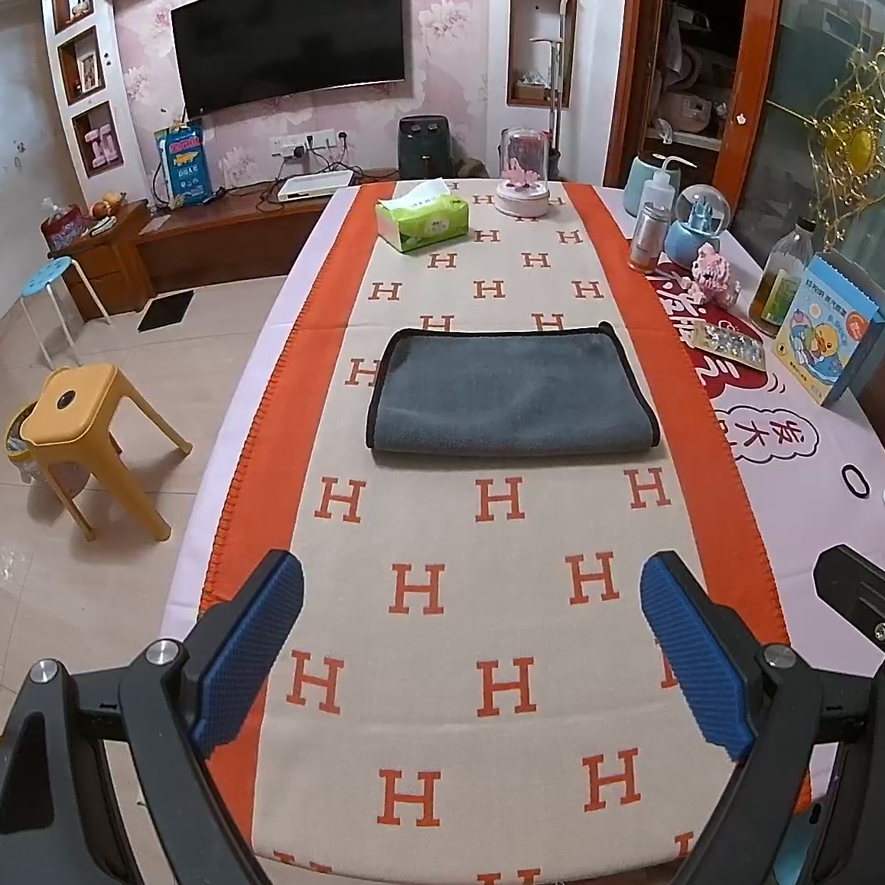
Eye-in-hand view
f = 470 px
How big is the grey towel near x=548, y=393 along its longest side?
About 29.5 cm.

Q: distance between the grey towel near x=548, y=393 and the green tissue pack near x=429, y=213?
About 40.0 cm.

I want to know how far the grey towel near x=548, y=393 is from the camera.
About 50.5 cm.

